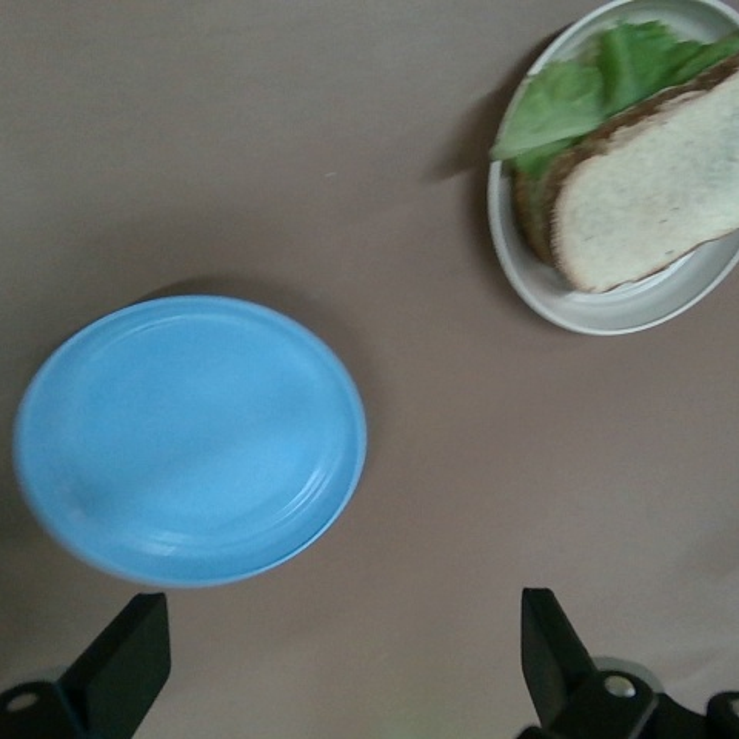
The bread slice: offset from the fingertips, in the hand frame in centimetres? A rough figure will do. Don't use digits.
right seventeen centimetres, up sixteen centimetres, forward twenty centimetres
do i go right to grab the plate located at 188,445?
no
Determine the axial distance between the fingertips and the plate located at 188,445. Measure in centimetres. A rough figure will do. Don't use digits.
twenty-one centimetres
